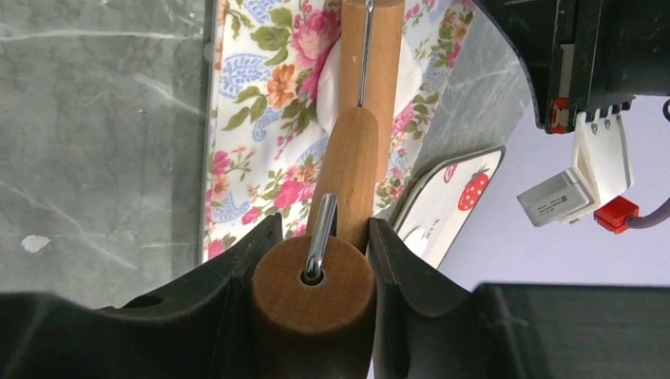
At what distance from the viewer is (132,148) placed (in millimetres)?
178

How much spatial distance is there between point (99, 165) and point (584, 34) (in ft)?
0.794

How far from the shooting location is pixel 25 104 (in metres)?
0.138

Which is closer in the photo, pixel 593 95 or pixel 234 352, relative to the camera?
pixel 234 352

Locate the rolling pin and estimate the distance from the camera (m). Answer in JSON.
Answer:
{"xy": [348, 170], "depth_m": 0.163}

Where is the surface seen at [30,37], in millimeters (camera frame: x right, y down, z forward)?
(-97, -48, 129)

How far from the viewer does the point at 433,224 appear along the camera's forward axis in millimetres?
597

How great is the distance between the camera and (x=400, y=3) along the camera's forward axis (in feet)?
0.636

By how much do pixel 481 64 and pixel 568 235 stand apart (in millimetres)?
359

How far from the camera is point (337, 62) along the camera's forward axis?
221 mm

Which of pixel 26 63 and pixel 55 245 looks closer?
pixel 26 63

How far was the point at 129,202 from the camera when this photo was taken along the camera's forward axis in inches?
7.60

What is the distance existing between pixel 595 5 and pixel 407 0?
0.336 ft

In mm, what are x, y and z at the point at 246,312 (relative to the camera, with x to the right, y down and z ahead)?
(-20, 28, 95)

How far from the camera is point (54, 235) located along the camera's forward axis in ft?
0.575

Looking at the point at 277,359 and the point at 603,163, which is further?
the point at 603,163

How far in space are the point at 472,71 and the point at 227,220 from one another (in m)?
0.280

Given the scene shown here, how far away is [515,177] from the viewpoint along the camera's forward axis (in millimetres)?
658
